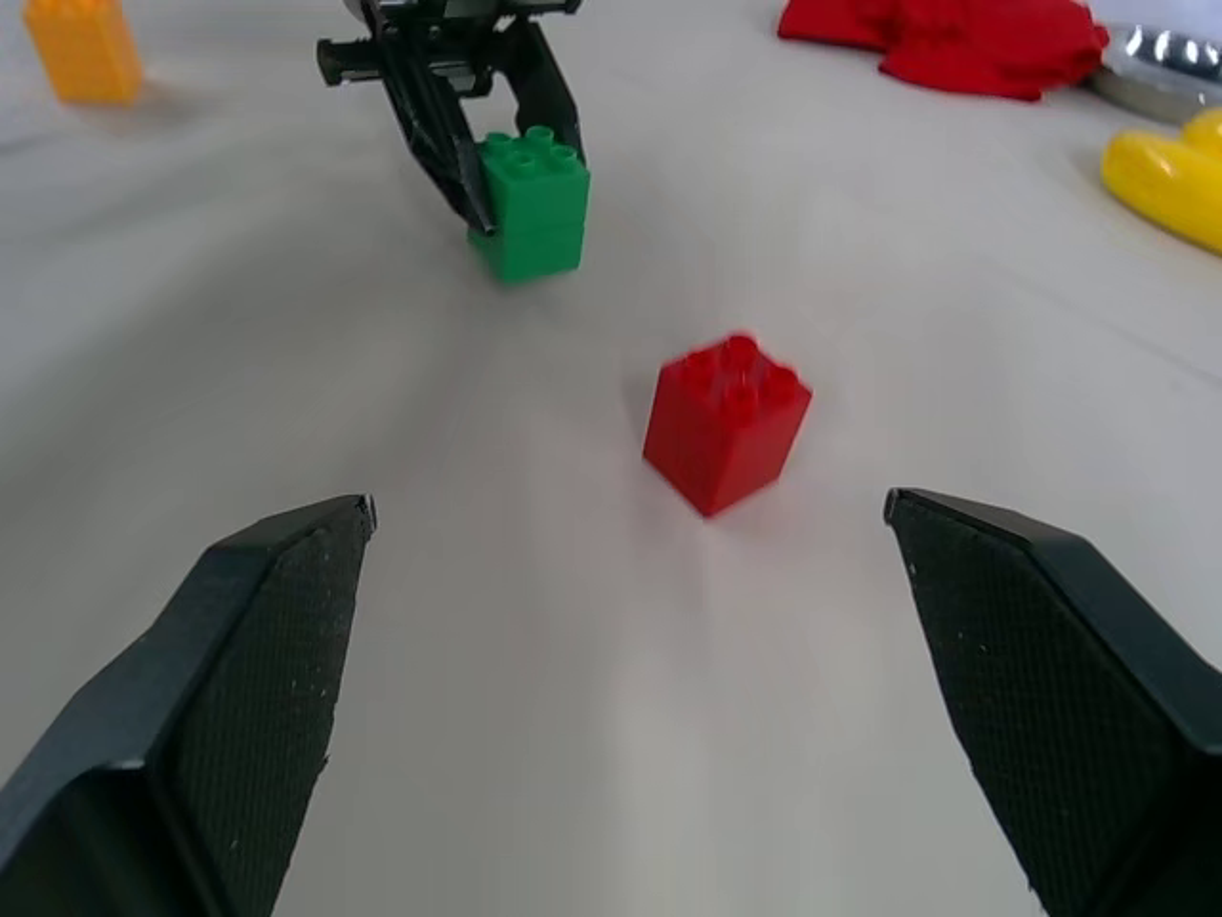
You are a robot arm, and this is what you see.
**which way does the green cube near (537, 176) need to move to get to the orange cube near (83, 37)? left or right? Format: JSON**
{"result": "left"}

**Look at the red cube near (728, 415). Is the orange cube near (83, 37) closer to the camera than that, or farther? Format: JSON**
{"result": "farther"}

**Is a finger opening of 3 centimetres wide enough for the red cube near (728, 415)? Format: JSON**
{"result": false}

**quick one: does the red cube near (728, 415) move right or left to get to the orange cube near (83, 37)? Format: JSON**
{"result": "left"}

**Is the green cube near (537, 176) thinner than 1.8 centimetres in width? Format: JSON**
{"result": false}

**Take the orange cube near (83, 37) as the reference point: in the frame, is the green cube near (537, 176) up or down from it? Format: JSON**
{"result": "down"}

